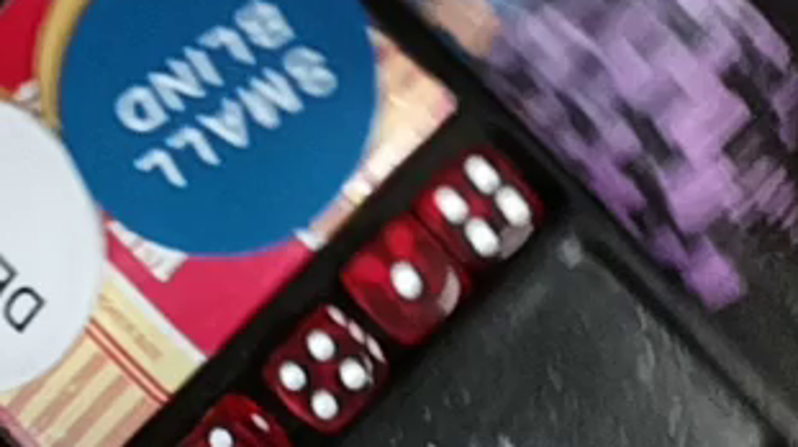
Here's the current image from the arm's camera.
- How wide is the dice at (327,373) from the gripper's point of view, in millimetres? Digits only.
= 17
